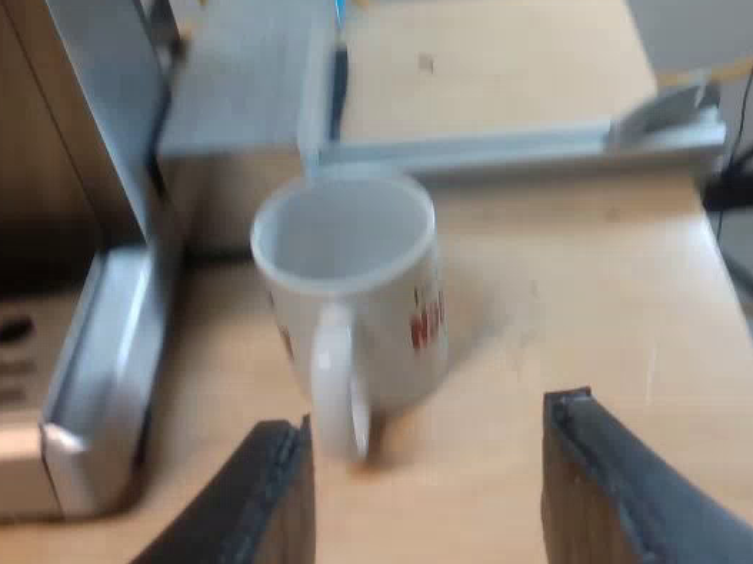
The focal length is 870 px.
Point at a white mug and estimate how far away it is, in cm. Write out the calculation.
Position in the image: (345, 250)
Opposite edges: (323, 176), (405, 406)
Span in pixels = √((405 - 323)² + (406 - 176)²) = 244 px
True span ≈ 11.5 cm
Depth = focal length · true span / span in pixels = 870 · 11.5 / 244 = 41.0 cm
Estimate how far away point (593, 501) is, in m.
0.101
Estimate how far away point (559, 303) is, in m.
0.459
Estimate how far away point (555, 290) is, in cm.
46.6
